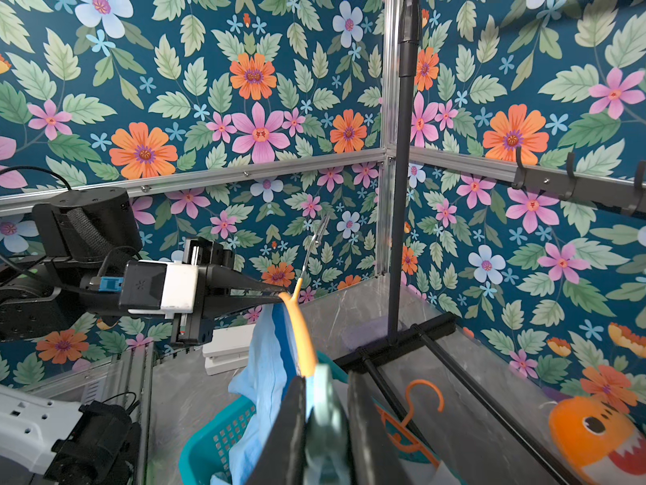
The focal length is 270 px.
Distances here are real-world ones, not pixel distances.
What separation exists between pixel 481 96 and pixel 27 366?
1110 millimetres

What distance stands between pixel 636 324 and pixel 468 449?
12.44 inches

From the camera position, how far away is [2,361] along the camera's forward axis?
582 mm

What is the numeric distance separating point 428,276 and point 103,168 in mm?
827

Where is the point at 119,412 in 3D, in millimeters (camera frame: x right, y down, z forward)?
(-322, 249, 432)

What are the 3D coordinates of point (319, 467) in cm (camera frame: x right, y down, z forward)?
(-0.1, 5.4, 7.2)

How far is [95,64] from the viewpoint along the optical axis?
0.480 meters

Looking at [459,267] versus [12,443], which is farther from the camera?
[459,267]

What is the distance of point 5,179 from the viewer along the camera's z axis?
47.9 centimetres

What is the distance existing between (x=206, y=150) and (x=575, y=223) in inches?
28.33

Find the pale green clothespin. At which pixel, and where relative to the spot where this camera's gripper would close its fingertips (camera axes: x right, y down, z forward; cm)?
[326,403], offset (0.1, -0.6, -1.9)

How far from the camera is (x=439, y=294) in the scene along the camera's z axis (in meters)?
0.778

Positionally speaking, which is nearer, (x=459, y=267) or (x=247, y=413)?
(x=247, y=413)

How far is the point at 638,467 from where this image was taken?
0.366 m

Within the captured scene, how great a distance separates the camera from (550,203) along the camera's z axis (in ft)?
1.580

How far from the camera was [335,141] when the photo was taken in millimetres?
745

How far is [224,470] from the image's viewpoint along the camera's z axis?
43.2 cm

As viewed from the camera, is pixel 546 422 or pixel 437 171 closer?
pixel 546 422
